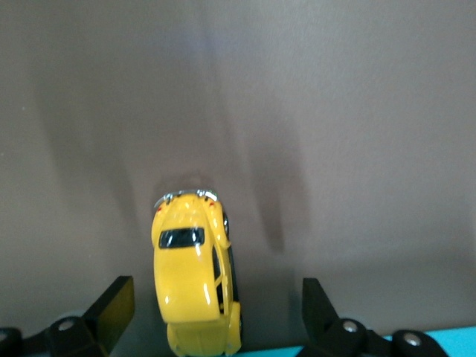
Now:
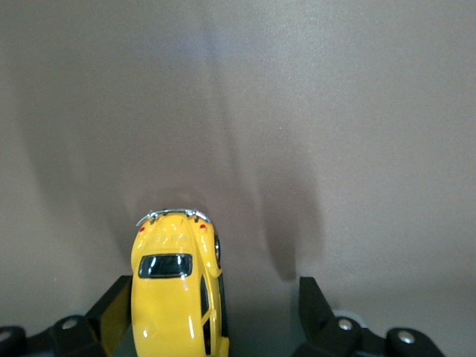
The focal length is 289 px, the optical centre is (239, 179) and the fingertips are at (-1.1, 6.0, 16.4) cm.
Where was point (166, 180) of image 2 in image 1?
[178, 165]
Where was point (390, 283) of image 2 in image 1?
[386, 256]
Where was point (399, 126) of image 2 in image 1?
[393, 114]
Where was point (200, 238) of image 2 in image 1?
[210, 214]
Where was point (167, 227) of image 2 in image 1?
[181, 206]
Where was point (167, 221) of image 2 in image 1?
[181, 201]
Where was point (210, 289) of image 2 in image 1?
[221, 258]
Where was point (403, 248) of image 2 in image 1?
[397, 224]
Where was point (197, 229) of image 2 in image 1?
[207, 207]
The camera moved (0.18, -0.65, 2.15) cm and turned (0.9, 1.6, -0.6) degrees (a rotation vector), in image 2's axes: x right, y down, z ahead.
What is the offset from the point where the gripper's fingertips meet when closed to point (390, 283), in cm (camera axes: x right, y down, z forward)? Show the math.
Same point in image 1: (386, 256)
Lens distortion: small
Corrected for the turn = (386, 256) rotated by (-0.9, -1.6, 0.6) degrees = (376, 261)
Parallax in y = 261 − 283 = -22 px
Pixels from centre = 261 − 179 = 82 px
Depth = (focal length × move down − pixels from centre × move ahead) / parallax = (289 × (-0.65) − 82 × 2.15) / (-22) = (-187.85 − 176.3) / (-22) = -364.15 / (-22) = 16.6 cm
Right of the camera = (x − centre x) × depth / focal length = (390 − 239) × 16.6 / 289 = 8.7 cm
Down from the camera = (y − centre y) × depth / focal length = (283 − 179) × 16.6 / 289 = 6.0 cm
From the fingertips = (right, down, depth) − fingertips = (8.7, 6.0, 16.6) − (-1.1, 6.0, 16.4) = (9.8, 0.0, 0.2) cm
Between the fingers? no
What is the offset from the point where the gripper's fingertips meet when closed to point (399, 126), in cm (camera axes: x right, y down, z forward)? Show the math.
Same point in image 1: (393, 114)
Lens distortion: small
Corrected for the turn = (393, 114) rotated by (-0.9, -1.6, 0.6) degrees = (383, 121)
Parallax in x = 383 − 399 = -16 px
Pixels from centre = 383 − 239 = 144 px
Depth = (focal length × move right − pixels from centre × move ahead) / parallax = (289 × 0.18 − 144 × 2.15) / (-16) = (52.02 − 309.6) / (-16) = -257.58 / (-16) = 16.1 cm
Right of the camera = (x − centre x) × depth / focal length = (399 − 239) × 16.1 / 289 = 8.9 cm
Down from the camera = (y − centre y) × depth / focal length = (126 − 179) × 16.1 / 289 = -3.0 cm
From the fingertips = (right, down, depth) − fingertips = (8.9, -3.0, 16.1) − (-1.1, 6.0, 16.4) = (10.0, -9.0, -0.3) cm
Between the fingers? no
